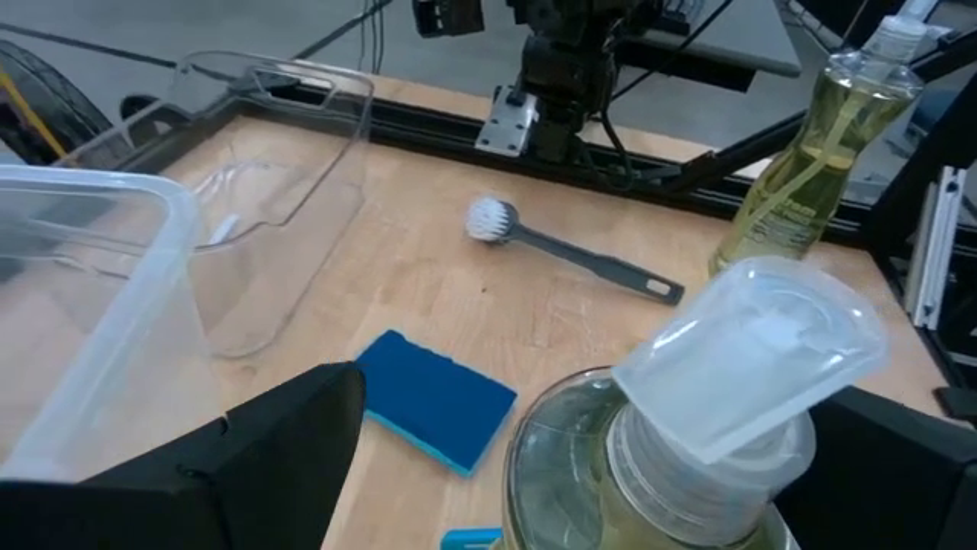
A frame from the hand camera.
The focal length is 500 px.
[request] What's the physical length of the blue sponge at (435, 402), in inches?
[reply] 4.1 inches
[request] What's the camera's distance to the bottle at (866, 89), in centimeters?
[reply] 33.0 centimeters
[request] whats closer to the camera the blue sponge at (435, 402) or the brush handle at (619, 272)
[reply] the blue sponge
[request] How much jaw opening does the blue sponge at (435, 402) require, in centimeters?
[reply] 6.0 centimeters
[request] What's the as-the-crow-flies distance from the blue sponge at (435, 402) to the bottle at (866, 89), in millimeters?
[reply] 356 millimeters
